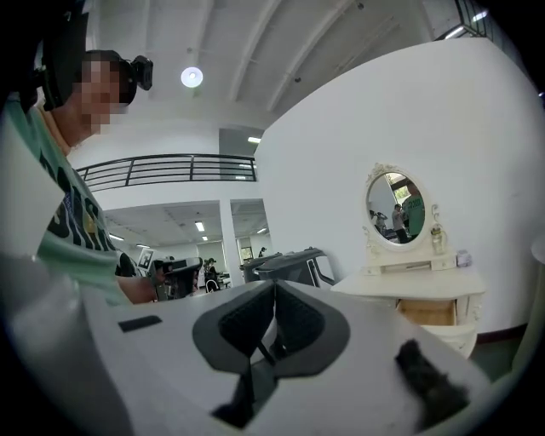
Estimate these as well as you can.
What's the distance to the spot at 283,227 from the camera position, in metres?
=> 2.215 m
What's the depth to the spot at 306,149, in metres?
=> 1.578 m
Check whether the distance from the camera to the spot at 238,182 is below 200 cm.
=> no
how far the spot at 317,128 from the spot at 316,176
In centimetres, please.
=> 61.9 cm
